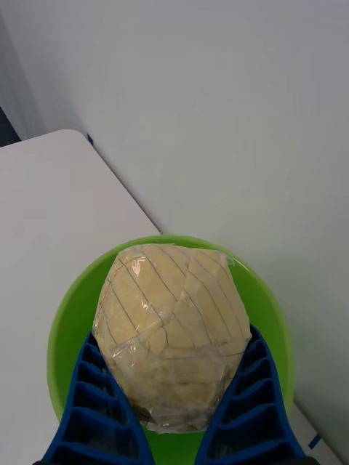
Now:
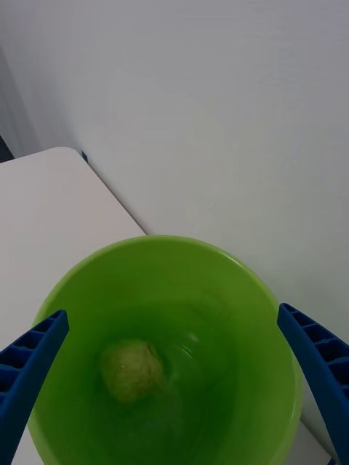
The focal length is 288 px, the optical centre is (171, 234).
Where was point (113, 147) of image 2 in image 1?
[119, 133]
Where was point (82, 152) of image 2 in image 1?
[87, 135]
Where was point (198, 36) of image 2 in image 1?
[210, 33]
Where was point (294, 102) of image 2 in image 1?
[303, 110]
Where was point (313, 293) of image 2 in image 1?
[310, 289]
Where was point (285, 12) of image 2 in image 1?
[299, 20]
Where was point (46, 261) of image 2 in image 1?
[54, 245]
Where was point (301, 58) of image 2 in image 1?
[312, 68]
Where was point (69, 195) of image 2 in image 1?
[75, 180]
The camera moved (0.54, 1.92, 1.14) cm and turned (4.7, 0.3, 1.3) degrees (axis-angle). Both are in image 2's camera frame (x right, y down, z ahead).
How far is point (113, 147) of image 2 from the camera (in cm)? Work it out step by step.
Same point in image 1: (119, 133)
Lens distortion: small
Without the rotation = (119, 133) rotated by (-4.7, -0.3, -1.3) degrees = (117, 160)
Shift in y = 160 - 147 = 13 px
Pixels from centre = 160 - 234 = -74 px
Depth = (focal length × move down - pixels from centre × move ahead) / shift = (288 × 1.92 - (-74) × 1.14) / 13 = (552.96 - (-84.36)) / 13 = 637.32 / 13 = 49.0 cm
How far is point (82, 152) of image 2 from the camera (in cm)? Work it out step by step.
Same point in image 1: (87, 135)
Lens distortion: small
Without the rotation = (87, 135) rotated by (-4.7, -0.3, -1.3) degrees = (85, 162)
Shift in y = 162 - 152 = 10 px
Pixels from centre = 162 - 234 = -72 px
Depth = (focal length × move down - pixels from centre × move ahead) / shift = (288 × 1.92 - (-72) × 1.14) / 10 = (552.96 - (-82.08)) / 10 = 635.04 / 10 = 63.5 cm
